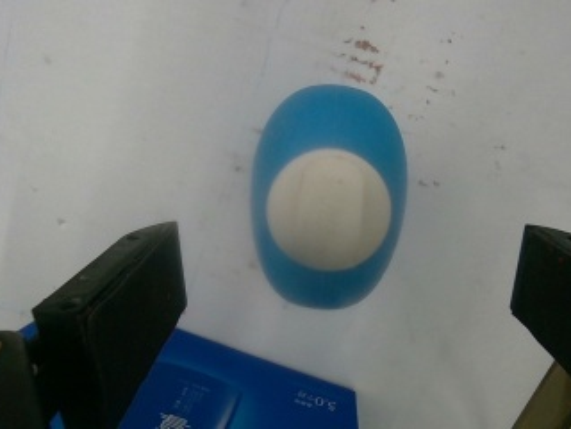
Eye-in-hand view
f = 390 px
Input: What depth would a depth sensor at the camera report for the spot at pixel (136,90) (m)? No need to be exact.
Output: That's 0.29 meters.
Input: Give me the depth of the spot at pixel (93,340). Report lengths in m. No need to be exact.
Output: Close to 0.06 meters.
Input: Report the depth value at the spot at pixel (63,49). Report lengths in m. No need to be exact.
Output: I'd estimate 0.29 meters.
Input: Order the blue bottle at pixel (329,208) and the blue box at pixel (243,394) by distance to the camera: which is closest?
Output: The blue bottle is closer to the camera.
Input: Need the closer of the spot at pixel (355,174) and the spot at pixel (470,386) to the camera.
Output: The spot at pixel (355,174), it seems.
